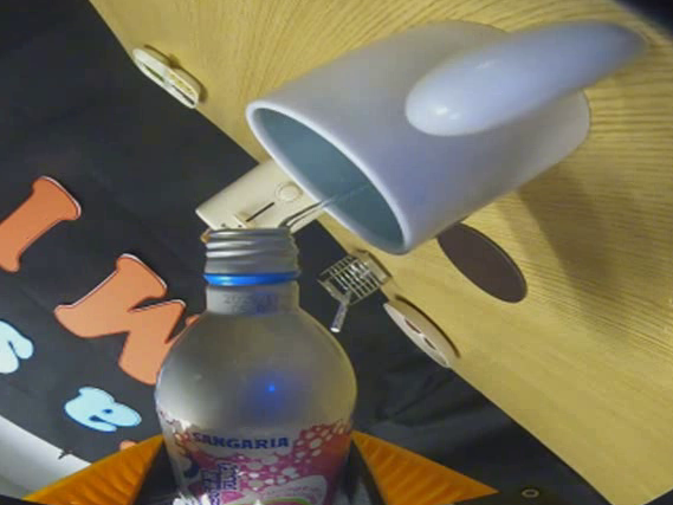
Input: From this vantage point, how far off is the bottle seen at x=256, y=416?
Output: approximately 3.4 in
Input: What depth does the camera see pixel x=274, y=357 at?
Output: approximately 3.7 in
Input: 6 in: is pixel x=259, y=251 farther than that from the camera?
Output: no
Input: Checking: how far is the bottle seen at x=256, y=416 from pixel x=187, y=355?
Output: approximately 1.1 in
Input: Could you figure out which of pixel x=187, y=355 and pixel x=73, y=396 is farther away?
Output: pixel x=73, y=396
